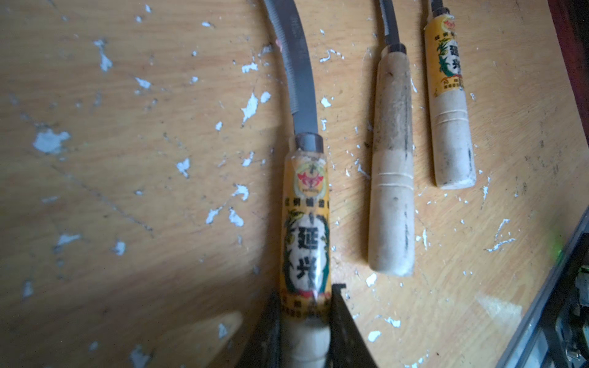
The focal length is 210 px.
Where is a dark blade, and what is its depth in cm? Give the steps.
Location: (283, 13)
Endpoints: (285, 68), (310, 62)
Span in pixels = sqrt((310 - 285)^2 + (68 - 62)^2) = 26 px
Actual span ≈ 1.2 cm
Depth = focal length * actual span / span in pixels = 210 * 1.2 / 26 = 9.7 cm
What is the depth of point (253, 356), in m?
0.061
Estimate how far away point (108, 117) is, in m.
0.078
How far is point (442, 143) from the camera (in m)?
0.150
